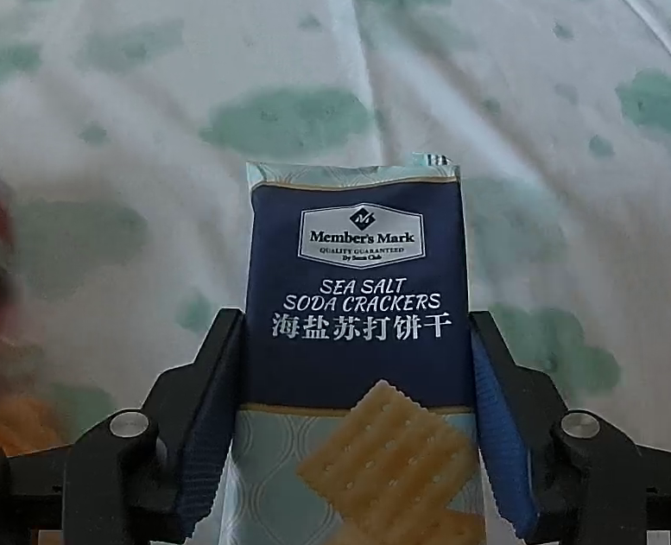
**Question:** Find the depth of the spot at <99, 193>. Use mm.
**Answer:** 197 millimeters.

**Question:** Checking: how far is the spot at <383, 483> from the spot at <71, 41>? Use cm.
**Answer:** 28.7 centimeters.

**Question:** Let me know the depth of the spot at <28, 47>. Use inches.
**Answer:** 10.3 inches.

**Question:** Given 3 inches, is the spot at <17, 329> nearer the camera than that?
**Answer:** No.

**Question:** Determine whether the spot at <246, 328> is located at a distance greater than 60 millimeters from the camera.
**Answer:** Yes.

